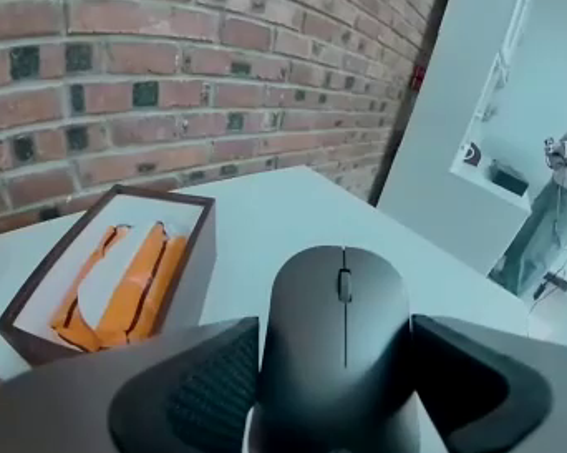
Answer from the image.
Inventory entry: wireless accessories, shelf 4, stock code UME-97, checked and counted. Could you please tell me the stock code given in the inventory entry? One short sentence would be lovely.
The stock code is UME-97.
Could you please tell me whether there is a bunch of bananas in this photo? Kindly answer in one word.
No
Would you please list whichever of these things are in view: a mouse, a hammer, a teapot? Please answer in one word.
Mouse
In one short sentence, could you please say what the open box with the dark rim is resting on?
The open box is resting on the white table.
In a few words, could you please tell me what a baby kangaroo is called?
A joey
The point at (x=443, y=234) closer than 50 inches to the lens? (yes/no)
yes
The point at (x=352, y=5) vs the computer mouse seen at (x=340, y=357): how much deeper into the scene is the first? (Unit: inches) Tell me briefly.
15.3 inches farther.
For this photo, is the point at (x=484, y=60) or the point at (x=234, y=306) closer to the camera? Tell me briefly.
The point at (x=234, y=306) is nearer.
